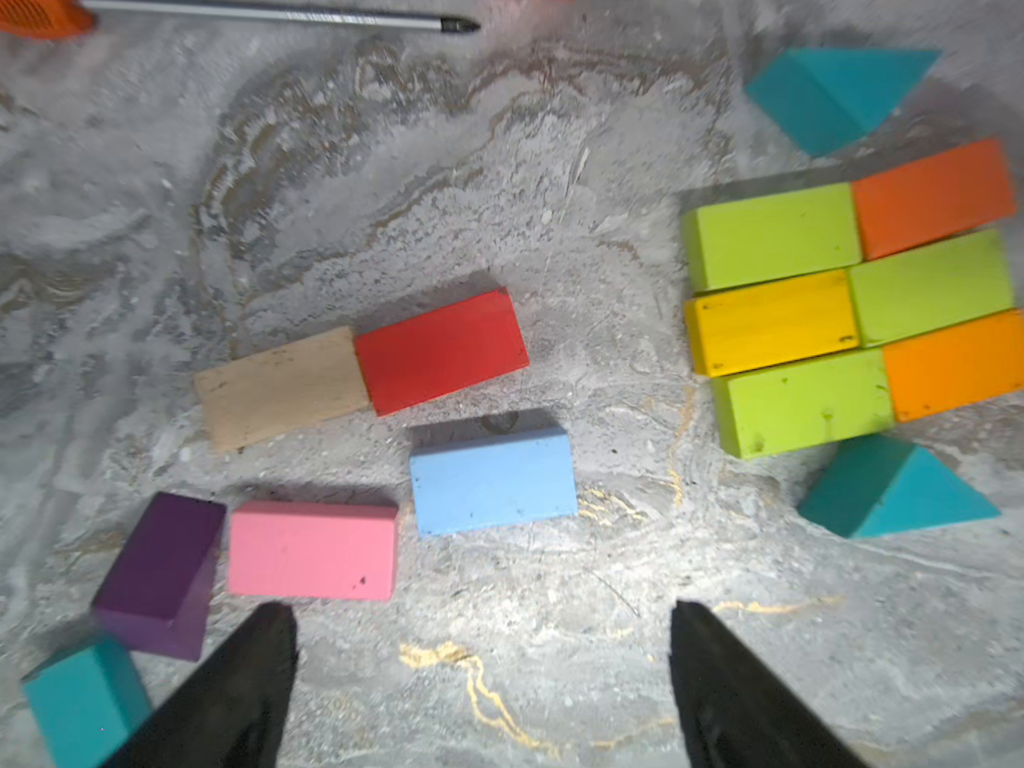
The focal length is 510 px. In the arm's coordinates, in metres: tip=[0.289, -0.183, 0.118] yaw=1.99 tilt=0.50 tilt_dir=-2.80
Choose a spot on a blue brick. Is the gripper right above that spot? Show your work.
Blue brick: pixel (507, 478)
Going straight down, the gripper lands at: (473, 497)
Gap right in the picture: about 0.012 m
Gap up in the picture: about 0.007 m
Picture right, in the arm's axes = (cos(yaw), sin(yaw)) = (cos(1.99), sin(1.99)) = (-0.407, 0.913)
Picture up, in the arm's axes = (-sin(yaw), cos(yaw)) = (-0.913, -0.407)
Move = gap right * picture right + gap up * picture up = 0.012 * (-0.407, 0.913) + 0.007 * (-0.913, -0.407) = (-0.011, 0.008) m
Goal = tip + move = (0.289, -0.183) + (-0.011, 0.008) = (0.278, -0.175) m
Length of the move = sqrt((-0.011)^2 + 0.008^2) = 0.014 m
Lined up (within 0.02 m)? 0.014 < 0.02, so yes
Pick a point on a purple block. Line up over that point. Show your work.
Purple block: pixel (152, 602)
Going straight down, the gripper lands at: (473, 497)
Gap right in the picture: about -0.112 m
Gap up in the picture: about -0.030 m
Picture right, in the arm's axes = (cos(yaw), sin(yaw)) = (cos(1.99), sin(1.99)) = (-0.407, 0.913)
Picture up, in the arm's axes = (-sin(yaw), cos(yaw)) = (-0.913, -0.407)
Move = gap right * picture right + gap up * picture up = -0.112 * (-0.407, 0.913) + (-0.030) * (-0.913, -0.407) = (0.073, -0.090) m
Goal = tip + move = (0.289, -0.183) + (0.073, -0.090) = (0.362, -0.273) m
Length of the move = sqrt(0.073^2 + (-0.090)^2) = 0.116 m
Lined up to begin with (within 0.02 m)? 0.116 >= 0.02, so no
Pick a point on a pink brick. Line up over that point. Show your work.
Pink brick: pixel (304, 548)
Going straight down, the gripper lands at: (473, 497)
Gap right in the picture: about -0.063 m
Gap up in the picture: about -0.017 m
Picture right, in the arm's axes = (cos(yaw), sin(yaw)) = (cos(1.99), sin(1.99)) = (-0.407, 0.913)
Picture up, in the arm's axes = (-sin(yaw), cos(yaw)) = (-0.913, -0.407)
Move = gap right * picture right + gap up * picture up = -0.063 * (-0.407, 0.913) + (-0.017) * (-0.913, -0.407) = (0.041, -0.051) m
Goal = tip + move = (0.289, -0.183) + (0.041, -0.051) = (0.330, -0.234) m
Length of the move = sqrt(0.041^2 + (-0.051)^2) = 0.065 m
Lined up to begin with (within 0.02 m)? 0.065 >= 0.02, so no
